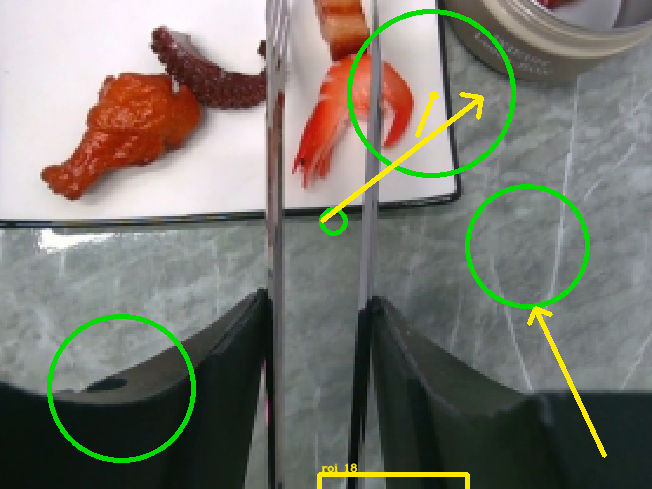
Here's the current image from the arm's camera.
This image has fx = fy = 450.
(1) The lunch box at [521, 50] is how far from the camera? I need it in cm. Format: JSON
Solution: {"answer_cm": 21.2}
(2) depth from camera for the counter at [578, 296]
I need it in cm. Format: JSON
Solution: {"answer_cm": 24.5}
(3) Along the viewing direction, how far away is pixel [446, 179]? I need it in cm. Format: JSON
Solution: {"answer_cm": 21.4}
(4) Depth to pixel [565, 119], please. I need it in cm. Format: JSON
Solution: {"answer_cm": 24.8}
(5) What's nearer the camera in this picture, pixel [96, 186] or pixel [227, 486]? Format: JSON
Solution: {"answer": "pixel [227, 486]"}
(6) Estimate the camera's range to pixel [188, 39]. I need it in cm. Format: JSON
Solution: {"answer_cm": 20.9}
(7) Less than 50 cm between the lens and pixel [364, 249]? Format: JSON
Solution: {"answer": true}
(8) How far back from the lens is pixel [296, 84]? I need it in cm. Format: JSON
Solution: {"answer_cm": 22.3}
